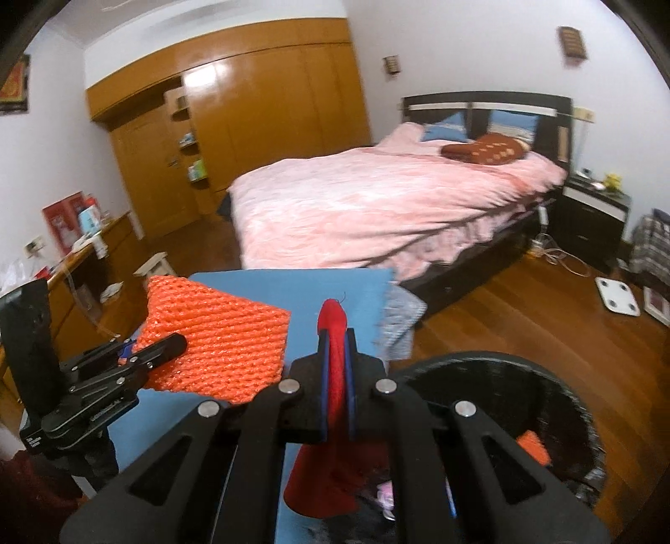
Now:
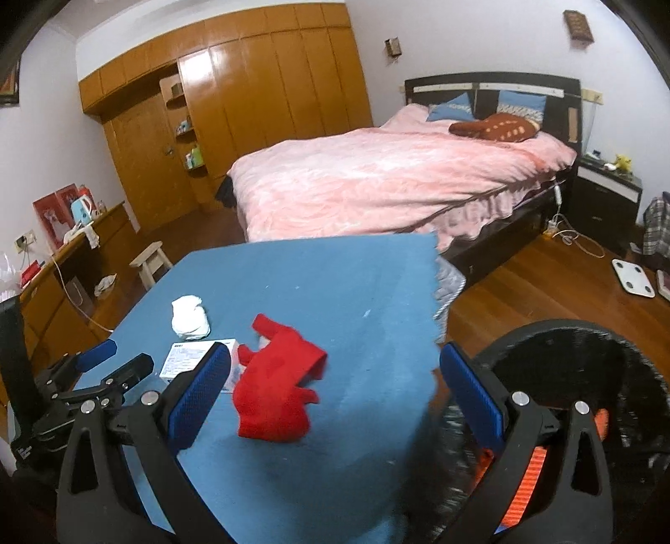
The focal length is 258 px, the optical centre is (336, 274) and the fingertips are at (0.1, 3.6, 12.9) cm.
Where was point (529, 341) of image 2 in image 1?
[441, 368]
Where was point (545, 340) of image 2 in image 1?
[458, 368]
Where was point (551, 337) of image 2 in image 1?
[466, 365]
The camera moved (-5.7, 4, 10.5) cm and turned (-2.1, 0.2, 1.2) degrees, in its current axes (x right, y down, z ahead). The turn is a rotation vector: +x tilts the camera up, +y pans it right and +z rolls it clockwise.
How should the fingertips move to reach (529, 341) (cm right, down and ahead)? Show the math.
In image 1: (441, 368)
Lens distortion: too large to triangulate
Depth by eye ≈ 20.0 cm
Right of the camera ≈ 19.5 cm
Down from the camera ≈ 6.8 cm
From the fingertips = (right, down, depth) - fingertips = (19.5, 6.8, 20.0) - (0.1, 3.6, 12.9) = (19.4, 3.2, 7.1) cm
Between the fingers? no
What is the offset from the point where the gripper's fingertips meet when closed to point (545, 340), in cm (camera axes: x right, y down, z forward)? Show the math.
In image 1: (458, 368)
Lens distortion: too large to triangulate
Depth by eye ≈ 20.0 cm
Right of the camera ≈ 22.3 cm
Down from the camera ≈ 7.0 cm
From the fingertips = (right, down, depth) - fingertips = (22.3, 7.0, 20.0) - (0.1, 3.6, 12.9) = (22.2, 3.4, 7.1) cm
Between the fingers? no
